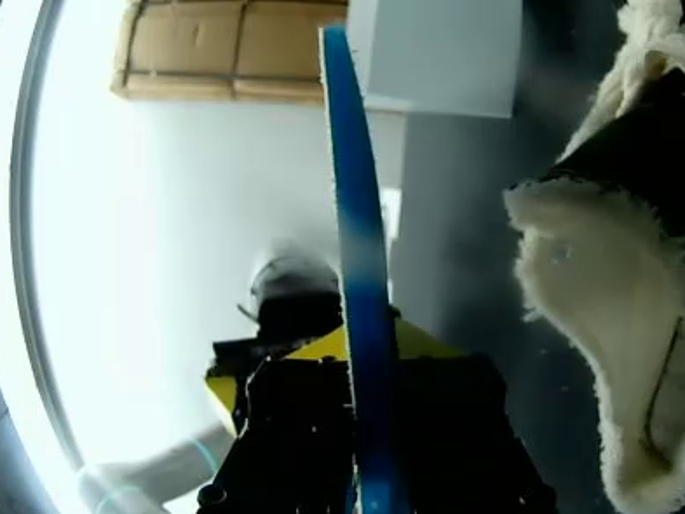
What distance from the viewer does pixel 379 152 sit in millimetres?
1495

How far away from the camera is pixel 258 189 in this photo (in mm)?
1513

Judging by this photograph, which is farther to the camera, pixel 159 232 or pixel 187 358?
pixel 187 358

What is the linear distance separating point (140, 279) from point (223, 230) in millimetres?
497

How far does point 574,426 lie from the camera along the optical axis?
0.665ft

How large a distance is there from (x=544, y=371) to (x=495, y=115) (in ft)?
0.824

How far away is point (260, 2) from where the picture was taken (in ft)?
3.991

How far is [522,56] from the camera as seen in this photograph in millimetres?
271

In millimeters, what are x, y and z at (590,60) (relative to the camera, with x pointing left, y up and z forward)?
(-169, 129, 184)

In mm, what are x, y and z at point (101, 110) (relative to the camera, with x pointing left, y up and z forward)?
(1143, 608, 1354)

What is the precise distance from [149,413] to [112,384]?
0.251 m

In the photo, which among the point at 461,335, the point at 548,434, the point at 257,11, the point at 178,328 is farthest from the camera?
the point at 178,328

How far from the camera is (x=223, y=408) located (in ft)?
0.599

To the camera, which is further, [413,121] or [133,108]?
[133,108]

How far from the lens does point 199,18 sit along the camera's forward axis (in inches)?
47.89

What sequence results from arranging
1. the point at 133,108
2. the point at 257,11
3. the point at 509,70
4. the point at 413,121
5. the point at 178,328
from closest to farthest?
the point at 509,70
the point at 413,121
the point at 257,11
the point at 133,108
the point at 178,328

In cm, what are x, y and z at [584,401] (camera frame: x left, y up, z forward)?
(-15.6, -10.6, 19.6)

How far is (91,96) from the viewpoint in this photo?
1331 millimetres

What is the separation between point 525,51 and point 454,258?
0.259 metres

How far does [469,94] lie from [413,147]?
1.102ft

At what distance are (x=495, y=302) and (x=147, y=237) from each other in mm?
1574

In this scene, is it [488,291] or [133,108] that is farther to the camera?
[133,108]

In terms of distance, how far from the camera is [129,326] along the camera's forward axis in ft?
5.248
